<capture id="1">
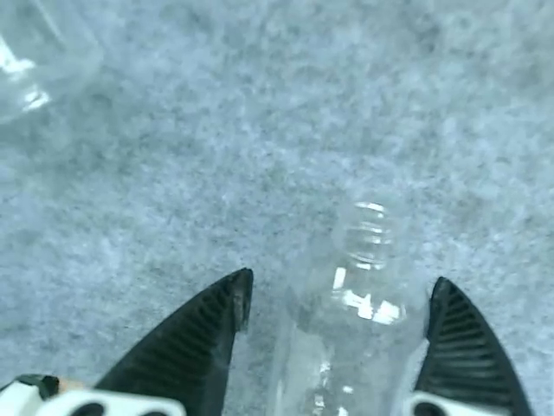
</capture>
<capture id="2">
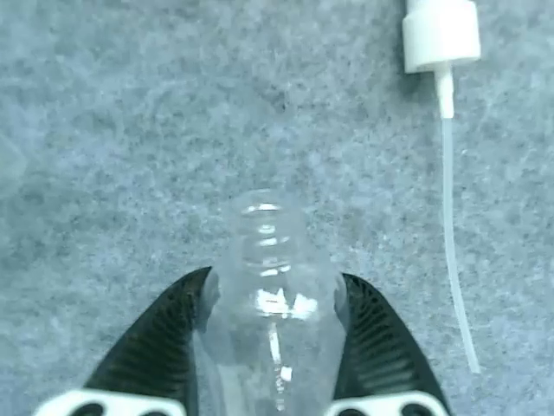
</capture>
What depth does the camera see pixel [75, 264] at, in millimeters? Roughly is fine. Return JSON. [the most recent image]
{"estimate_mm": 141}
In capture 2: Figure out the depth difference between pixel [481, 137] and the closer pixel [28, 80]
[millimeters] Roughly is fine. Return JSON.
{"estimate_mm": 21}
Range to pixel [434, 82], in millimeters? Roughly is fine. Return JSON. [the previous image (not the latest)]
{"estimate_mm": 106}
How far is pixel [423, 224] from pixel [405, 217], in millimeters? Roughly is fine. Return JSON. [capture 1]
{"estimate_mm": 6}
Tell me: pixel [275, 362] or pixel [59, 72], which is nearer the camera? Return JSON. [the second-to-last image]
{"estimate": "pixel [59, 72]"}
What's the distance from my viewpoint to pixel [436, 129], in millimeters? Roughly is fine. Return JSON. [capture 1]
{"estimate_mm": 111}
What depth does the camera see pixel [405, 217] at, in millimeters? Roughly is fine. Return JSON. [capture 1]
{"estimate_mm": 123}
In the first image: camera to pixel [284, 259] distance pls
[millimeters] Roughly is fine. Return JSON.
{"estimate_mm": 132}
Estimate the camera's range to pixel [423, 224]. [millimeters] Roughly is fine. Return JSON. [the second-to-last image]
{"estimate_mm": 124}
